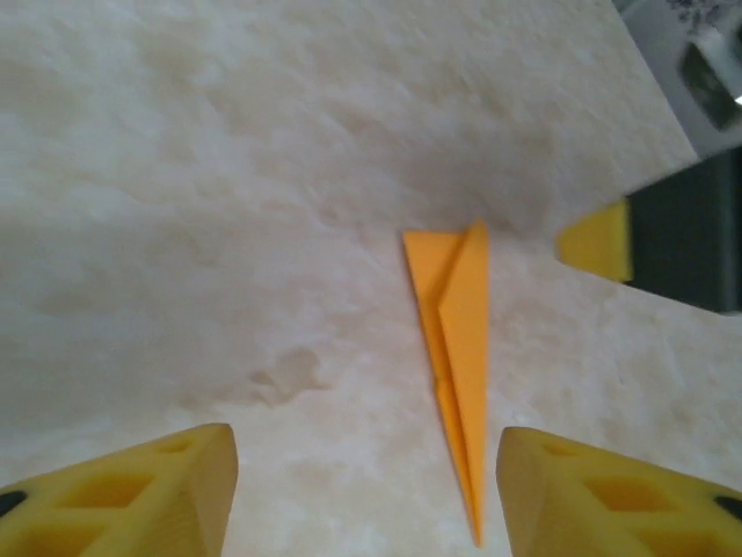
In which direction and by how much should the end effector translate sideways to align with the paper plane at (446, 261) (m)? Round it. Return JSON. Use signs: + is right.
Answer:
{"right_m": 0.06}
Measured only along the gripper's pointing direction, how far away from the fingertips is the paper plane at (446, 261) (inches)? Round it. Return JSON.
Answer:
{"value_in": 9}
